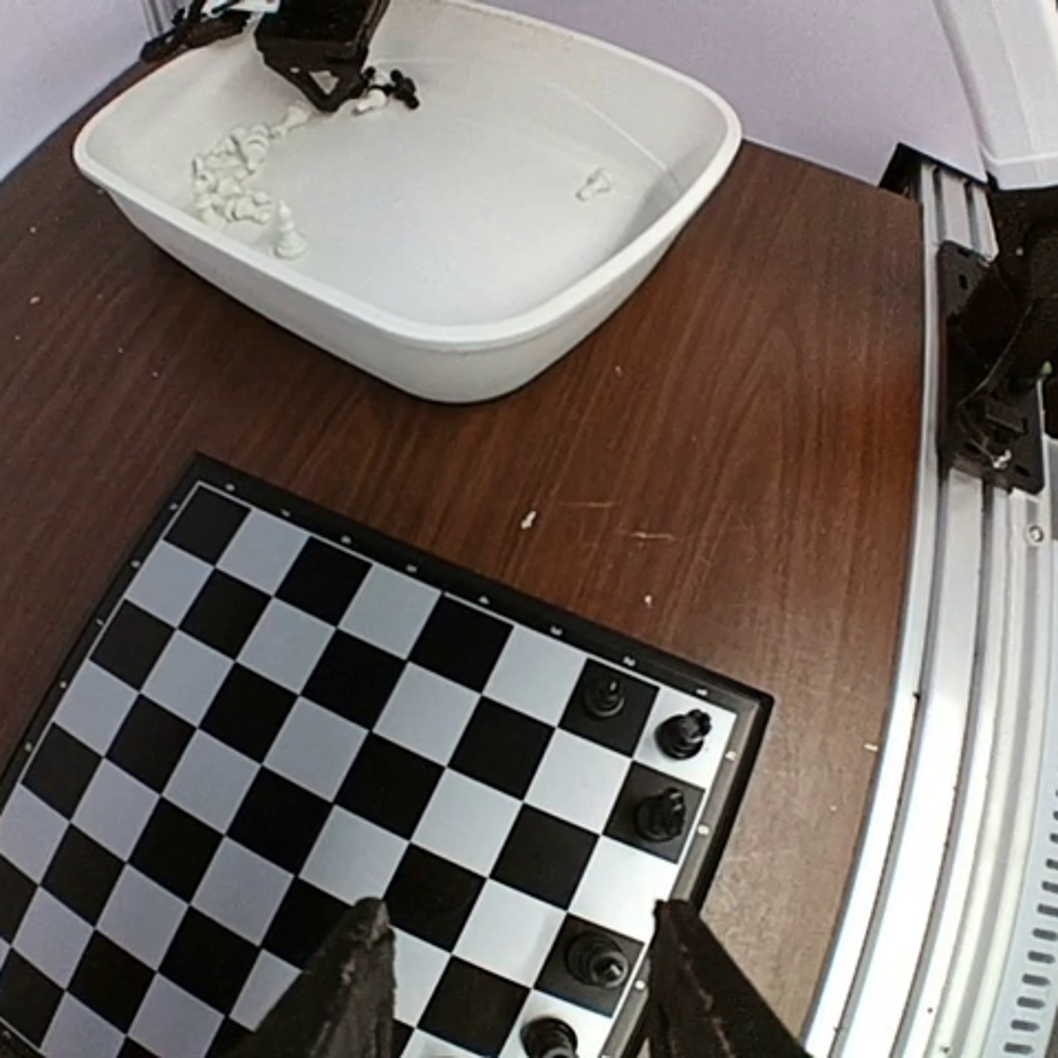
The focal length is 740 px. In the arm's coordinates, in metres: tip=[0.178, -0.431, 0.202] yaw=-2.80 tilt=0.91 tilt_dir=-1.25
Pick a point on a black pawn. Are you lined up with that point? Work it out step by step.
Black pawn: pixel (684, 732)
Spot straight below the gripper: (509, 922)
Offset right in the picture ≈ 0.062 m
Offset up in the picture ≈ 0.067 m
Picture right, in the arm's axes = (cos(yaw), sin(yaw)) = (cos(-2.80), sin(-2.80)) = (-0.942, -0.335)
Picture up, in the arm's axes = (-sin(yaw), cos(yaw)) = (0.335, -0.942)
Move = offset right × picture right + offset up × picture up = 0.062 × (-0.942, -0.335) + 0.067 × (0.335, -0.942) = (-0.036, -0.084) m
Target = tip + move = (0.178, -0.431) + (-0.036, -0.084) = (0.142, -0.515) m
Distance to move = √((-0.036)² + (-0.084)²) = 0.091 m
Lined up (within 0.02 m)? 0.091 ≥ 0.02, so no
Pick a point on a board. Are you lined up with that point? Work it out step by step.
Board: pixel (303, 717)
Spot straight below the gripper: (509, 922)
Offset right in the picture ≈ -0.081 m
Offset up in the picture ≈ 0.074 m
Picture right, in the arm's axes = (cos(yaw), sin(yaw)) = (cos(-2.80), sin(-2.80)) = (-0.942, -0.335)
Picture up, in the arm's axes = (-sin(yaw), cos(yaw)) = (0.335, -0.942)
Move = offset right × picture right + offset up × picture up = -0.081 × (-0.942, -0.335) + 0.074 × (0.335, -0.942) = (0.101, -0.043) m
Target = tip + move = (0.178, -0.431) + (0.101, -0.043) = (0.279, -0.474) m
Distance to move = √(0.101² + (-0.043)²) = 0.110 m
Lined up (within 0.02 m)? 0.110 ≥ 0.02, so no
